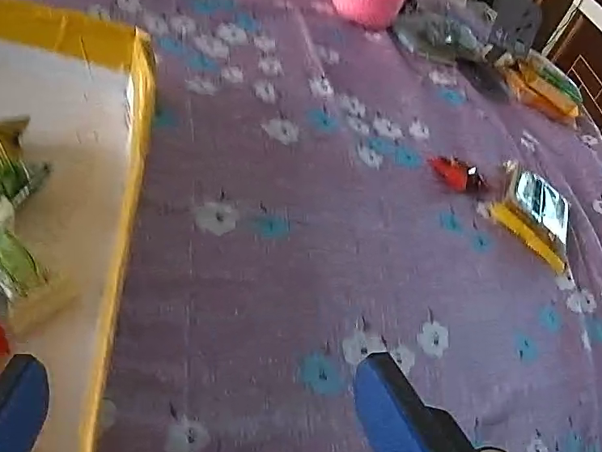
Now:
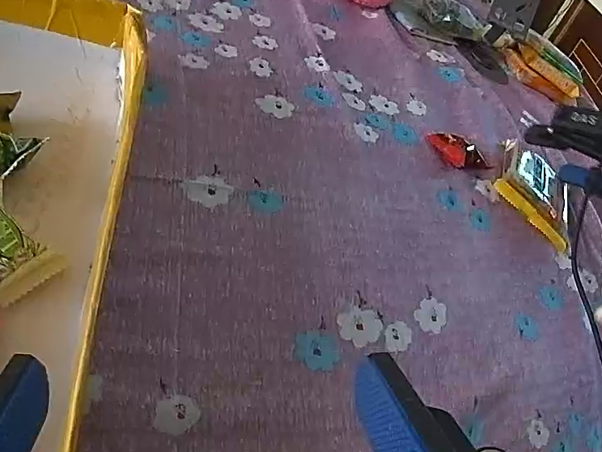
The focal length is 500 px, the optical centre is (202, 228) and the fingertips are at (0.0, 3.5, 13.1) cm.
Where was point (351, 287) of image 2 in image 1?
[356, 311]
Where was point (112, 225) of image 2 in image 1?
[124, 251]
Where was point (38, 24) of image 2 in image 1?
[46, 46]
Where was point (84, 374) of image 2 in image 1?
[99, 401]
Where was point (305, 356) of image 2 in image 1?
[311, 380]
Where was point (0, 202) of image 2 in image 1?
[12, 229]
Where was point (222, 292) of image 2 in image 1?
[230, 317]
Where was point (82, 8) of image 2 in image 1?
[91, 31]
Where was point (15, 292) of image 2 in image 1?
[28, 318]
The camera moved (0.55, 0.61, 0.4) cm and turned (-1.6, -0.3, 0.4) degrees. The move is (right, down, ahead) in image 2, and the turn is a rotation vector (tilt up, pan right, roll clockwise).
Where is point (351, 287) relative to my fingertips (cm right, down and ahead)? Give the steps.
Match in image 1: (356, 311)
Lens distortion: too large to triangulate
Estimated depth ≈ 25.0 cm
Right of the camera ≈ 7.8 cm
Down from the camera ≈ 3.1 cm
Offset = (right, down, depth) - fingertips = (7.8, 3.1, 25.0) - (0.0, 3.5, 13.1) = (7.8, -0.4, 11.9) cm
Would the fingertips close on that exact spot? no
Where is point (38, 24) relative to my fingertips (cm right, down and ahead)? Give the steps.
Match in image 1: (46, 46)
Lens distortion: too large to triangulate
Estimated depth ≈ 28.4 cm
Right of the camera ≈ -10.3 cm
Down from the camera ≈ -12.8 cm
Offset = (right, down, depth) - fingertips = (-10.3, -12.8, 28.4) - (0.0, 3.5, 13.1) = (-10.3, -16.3, 15.3) cm
Would the fingertips close on that exact spot? no
